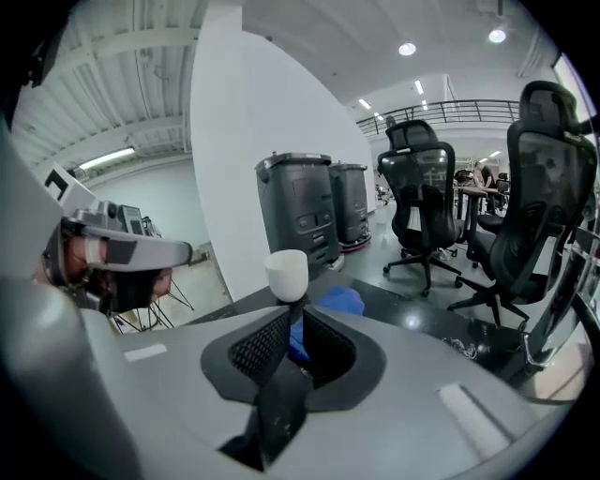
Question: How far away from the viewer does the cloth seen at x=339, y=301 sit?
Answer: 20.8 centimetres

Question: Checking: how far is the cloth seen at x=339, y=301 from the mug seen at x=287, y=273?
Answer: 9.5 centimetres

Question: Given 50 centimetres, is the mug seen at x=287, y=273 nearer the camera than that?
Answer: Yes

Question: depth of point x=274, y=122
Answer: 130.6 centimetres

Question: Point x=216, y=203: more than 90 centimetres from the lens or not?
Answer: No

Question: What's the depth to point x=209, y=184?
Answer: 49.4 centimetres

